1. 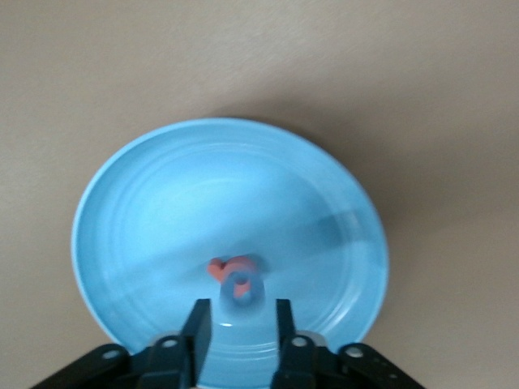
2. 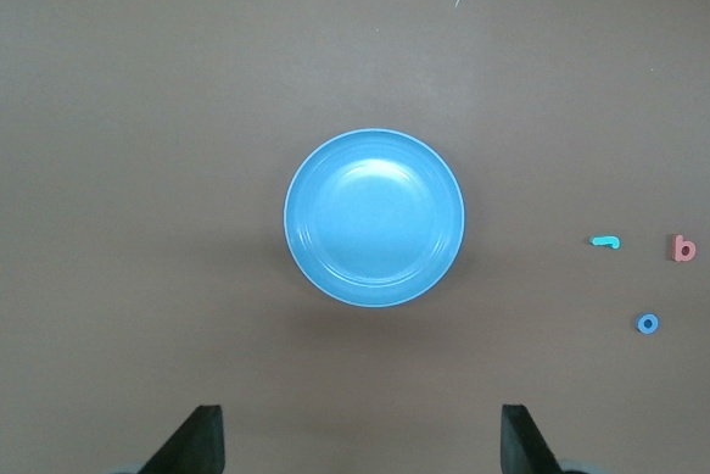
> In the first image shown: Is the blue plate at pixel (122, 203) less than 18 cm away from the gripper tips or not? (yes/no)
Yes
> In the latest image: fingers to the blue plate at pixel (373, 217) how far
Looks like 38.1 cm.
